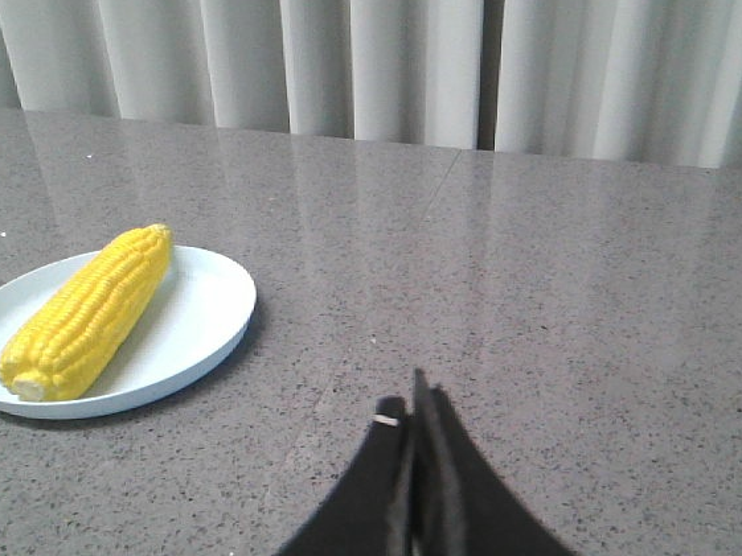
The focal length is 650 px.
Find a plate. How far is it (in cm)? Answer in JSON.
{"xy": [204, 314], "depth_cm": 45.8}
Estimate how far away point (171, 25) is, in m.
0.839
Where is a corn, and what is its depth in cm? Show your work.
Position in the image: (86, 312)
Edges: (64, 285), (122, 343)
Apparent size = √((122 − 64)² + (343 − 285)²) = 82 px
Physical size ≈ 5.4 cm
Depth = focal length × physical size ÷ apparent size = 650 × 5.4 ÷ 82 = 42.8 cm
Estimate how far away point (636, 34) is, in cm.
68.5
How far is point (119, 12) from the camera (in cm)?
82.1
